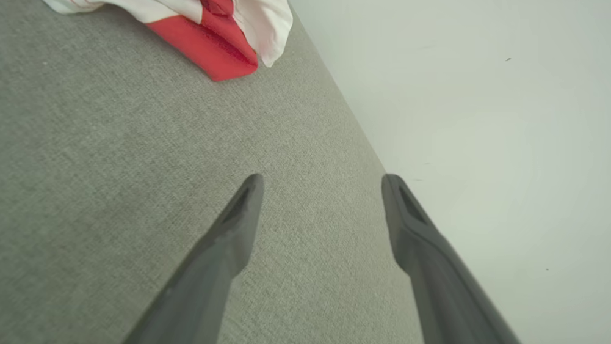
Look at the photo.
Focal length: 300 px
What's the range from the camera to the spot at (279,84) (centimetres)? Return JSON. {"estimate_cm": 24.9}
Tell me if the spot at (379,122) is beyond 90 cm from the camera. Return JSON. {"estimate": false}
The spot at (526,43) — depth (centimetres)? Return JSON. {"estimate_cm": 45.4}
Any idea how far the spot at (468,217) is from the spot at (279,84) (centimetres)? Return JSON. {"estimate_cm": 60.9}
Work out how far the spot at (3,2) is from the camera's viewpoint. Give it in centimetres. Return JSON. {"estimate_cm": 11.3}
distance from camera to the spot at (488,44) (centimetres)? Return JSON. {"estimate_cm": 46.9}
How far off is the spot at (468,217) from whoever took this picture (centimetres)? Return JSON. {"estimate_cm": 67.7}
